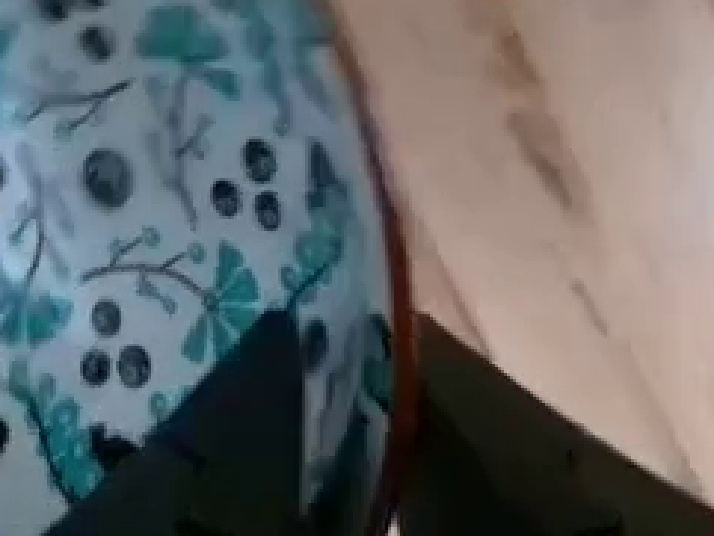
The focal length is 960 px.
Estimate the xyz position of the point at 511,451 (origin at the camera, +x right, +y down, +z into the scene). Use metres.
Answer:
(0.011, 0.013, 0.075)

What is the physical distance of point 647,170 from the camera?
0.844 feet

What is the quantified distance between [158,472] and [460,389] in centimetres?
2.9

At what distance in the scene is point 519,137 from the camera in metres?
0.265

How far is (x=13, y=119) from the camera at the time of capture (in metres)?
0.132

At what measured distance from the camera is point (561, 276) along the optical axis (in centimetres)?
27.6

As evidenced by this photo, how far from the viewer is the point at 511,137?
0.266 meters

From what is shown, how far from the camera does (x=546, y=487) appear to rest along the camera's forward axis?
0.069 m

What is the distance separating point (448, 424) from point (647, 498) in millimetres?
17

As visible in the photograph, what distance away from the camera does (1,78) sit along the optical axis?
5.12 inches

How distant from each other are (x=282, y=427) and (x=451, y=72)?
0.658ft

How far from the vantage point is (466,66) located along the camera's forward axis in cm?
26.3

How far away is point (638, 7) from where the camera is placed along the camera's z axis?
24.3cm

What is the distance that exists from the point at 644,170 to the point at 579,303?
1.65 inches

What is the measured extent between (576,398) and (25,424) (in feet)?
0.610

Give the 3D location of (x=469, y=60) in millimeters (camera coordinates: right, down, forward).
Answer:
(30, -56, 262)

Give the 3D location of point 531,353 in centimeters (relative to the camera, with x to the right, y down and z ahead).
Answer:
(4.9, 2.4, 28.7)
